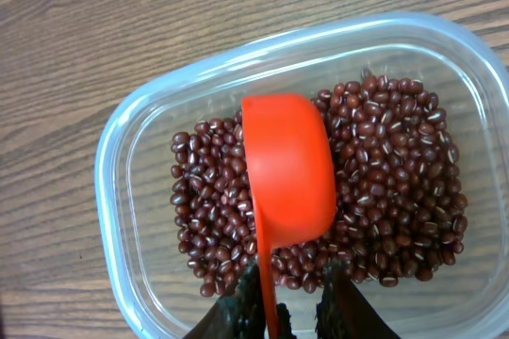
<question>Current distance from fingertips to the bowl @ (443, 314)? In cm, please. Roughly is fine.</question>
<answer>11</answer>
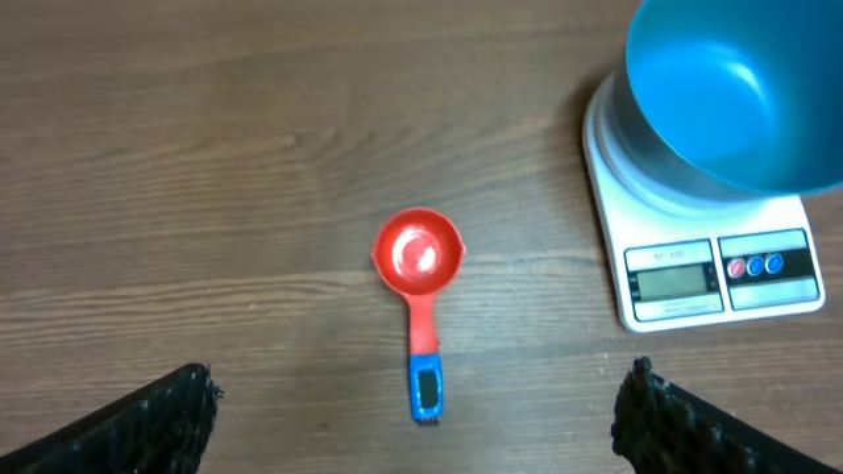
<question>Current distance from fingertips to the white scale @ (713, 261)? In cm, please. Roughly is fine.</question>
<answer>31</answer>
